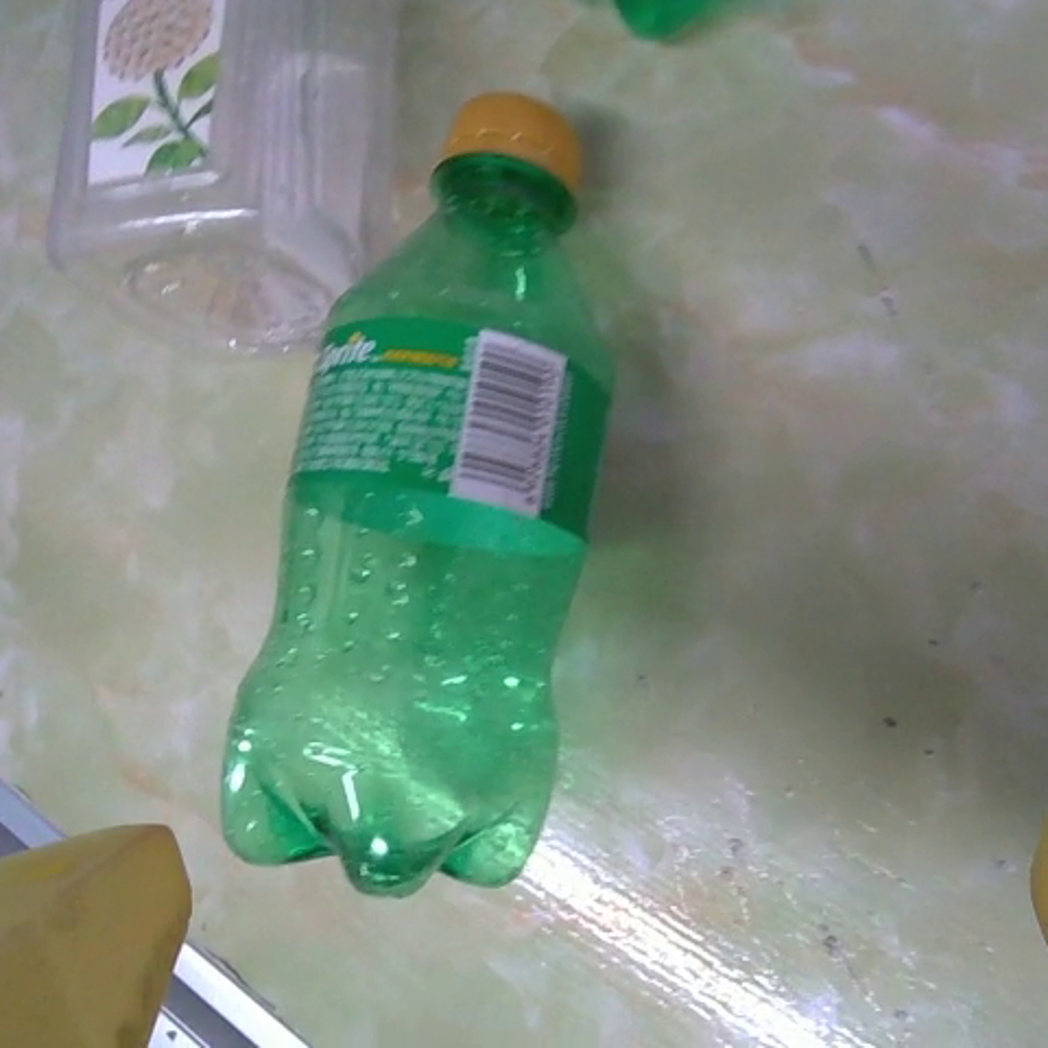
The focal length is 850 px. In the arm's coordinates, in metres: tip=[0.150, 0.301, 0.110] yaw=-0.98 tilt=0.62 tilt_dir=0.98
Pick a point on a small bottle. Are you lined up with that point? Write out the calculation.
Small bottle: pixel (223, 195)
Going straight down, the gripper lands at: (721, 750)
Offset right in the image ≈ -0.082 m
Offset up in the image ≈ 0.109 m
Image right, in the arm's axes = (cos(yaw), sin(yaw)) = (cos(-0.98), sin(-0.98)) = (0.557, -0.830)
Image up, in the arm's axes = (-sin(yaw), cos(yaw)) = (0.830, 0.557)
Move = offset right × image right + offset up × image up = -0.082 × (0.557, -0.830) + 0.109 × (0.830, 0.557) = (0.045, 0.129) m
Goal = tip + move = (0.150, 0.301) + (0.045, 0.129) = (0.195, 0.430) m
Length of the move = √(0.045² + 0.129²) = 0.137 m
Lined up (within 0.02 m)? 0.137 ≥ 0.02, so no
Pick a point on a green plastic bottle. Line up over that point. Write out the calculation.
Green plastic bottle: pixel (394, 721)
Going straight down, the gripper lands at: (721, 750)
Offset right in the image ≈ -0.048 m
Offset up in the image ≈ 0.011 m
Image right, in the arm's axes = (cos(yaw), sin(yaw)) = (cos(-0.98), sin(-0.98)) = (0.557, -0.830)
Image up, in the arm's axes = (-sin(yaw), cos(yaw)) = (0.830, 0.557)
Move = offset right × image right + offset up × image up = -0.048 × (0.557, -0.830) + 0.011 × (0.830, 0.557) = (-0.018, 0.046) m
Goal = tip + move = (0.150, 0.301) + (-0.018, 0.046) = (0.132, 0.347) m
Length of the move = √((-0.018)² + 0.046²) = 0.049 m
Lined up before the move (within 0.02 m)? 0.049 ≥ 0.02, so no
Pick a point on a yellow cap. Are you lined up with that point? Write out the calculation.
Yellow cap: pixel (514, 125)
Going straight down, the gripper lands at: (721, 750)
Offset right in the image ≈ -0.033 m
Offset up in the image ≈ 0.132 m
Image right, in the arm's axes = (cos(yaw), sin(yaw)) = (cos(-0.98), sin(-0.98)) = (0.557, -0.830)
Image up, in the arm's axes = (-sin(yaw), cos(yaw)) = (0.830, 0.557)
Move = offset right × image right + offset up × image up = -0.033 × (0.557, -0.830) + 0.132 × (0.830, 0.557) = (0.091, 0.101) m
Goal = tip + move = (0.150, 0.301) + (0.091, 0.101) = (0.241, 0.402) m
Length of the move = √(0.091² + 0.101²) = 0.136 m
Lined up (within 0.02 m)? 0.136 ≥ 0.02, so no
